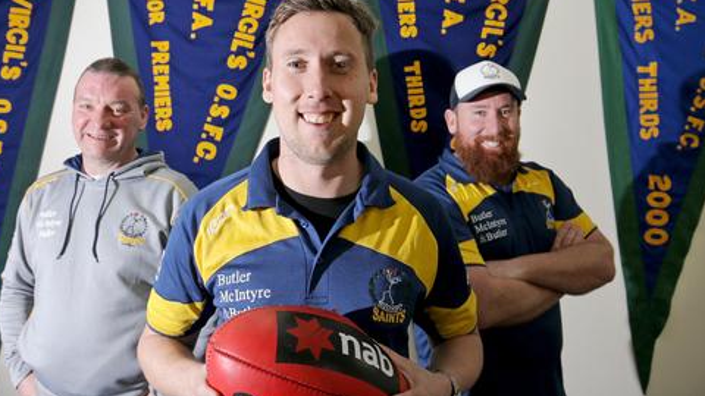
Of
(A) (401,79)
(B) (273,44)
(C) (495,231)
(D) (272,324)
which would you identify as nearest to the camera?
(D) (272,324)

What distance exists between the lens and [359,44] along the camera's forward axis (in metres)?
0.93

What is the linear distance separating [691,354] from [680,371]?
7cm

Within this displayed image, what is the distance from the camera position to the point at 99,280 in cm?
146

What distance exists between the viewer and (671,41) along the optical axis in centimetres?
217

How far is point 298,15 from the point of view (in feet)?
3.01

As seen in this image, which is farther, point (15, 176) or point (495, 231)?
point (15, 176)

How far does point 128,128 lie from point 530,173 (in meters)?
1.05

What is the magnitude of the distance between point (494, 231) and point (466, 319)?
19.1 inches

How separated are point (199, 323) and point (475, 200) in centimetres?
78

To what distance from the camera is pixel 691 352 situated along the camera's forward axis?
224 cm

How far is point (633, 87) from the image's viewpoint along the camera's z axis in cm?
219

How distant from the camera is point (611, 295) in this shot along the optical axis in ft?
7.34

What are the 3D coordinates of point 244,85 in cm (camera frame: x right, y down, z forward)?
(-38, -40, 219)

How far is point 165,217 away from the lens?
1509 mm

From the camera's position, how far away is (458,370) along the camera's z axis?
98cm

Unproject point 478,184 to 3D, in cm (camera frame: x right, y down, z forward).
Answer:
(31, -3, 156)

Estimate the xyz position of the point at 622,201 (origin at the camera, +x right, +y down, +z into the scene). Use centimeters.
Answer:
(95, 1, 221)

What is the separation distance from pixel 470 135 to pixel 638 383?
126 centimetres

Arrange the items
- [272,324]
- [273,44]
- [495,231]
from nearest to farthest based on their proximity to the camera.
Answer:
1. [272,324]
2. [273,44]
3. [495,231]

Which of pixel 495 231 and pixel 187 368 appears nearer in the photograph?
pixel 187 368

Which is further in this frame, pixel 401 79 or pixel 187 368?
pixel 401 79

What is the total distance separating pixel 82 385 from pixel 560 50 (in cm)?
184
